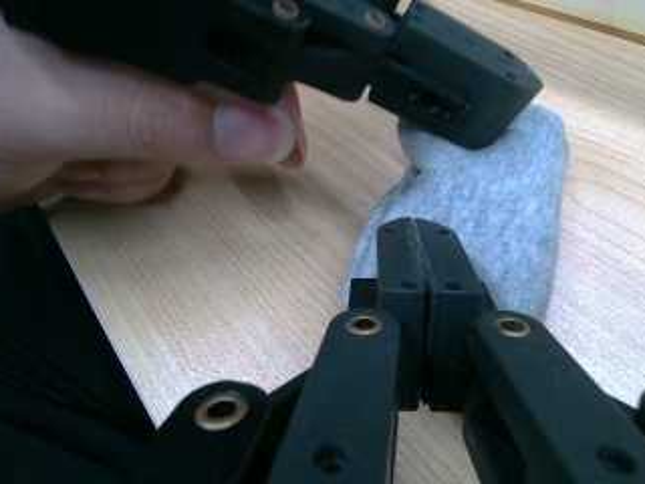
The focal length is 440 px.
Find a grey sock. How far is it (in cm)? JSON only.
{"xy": [484, 190], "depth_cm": 10.3}
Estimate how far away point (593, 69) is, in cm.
17.1
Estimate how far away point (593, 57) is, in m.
0.176
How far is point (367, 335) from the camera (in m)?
0.066
